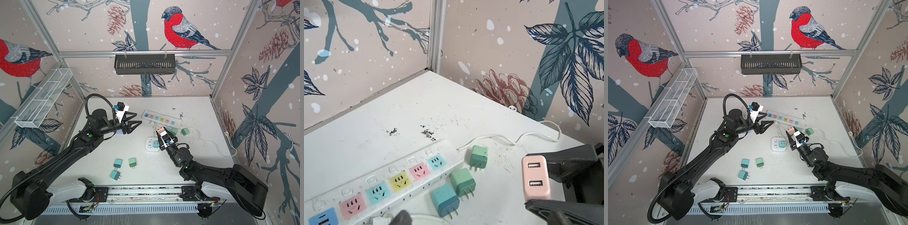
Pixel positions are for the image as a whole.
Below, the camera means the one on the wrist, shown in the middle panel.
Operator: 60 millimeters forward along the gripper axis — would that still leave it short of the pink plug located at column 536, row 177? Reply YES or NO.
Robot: YES.
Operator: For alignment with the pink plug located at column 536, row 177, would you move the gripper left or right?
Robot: Right.
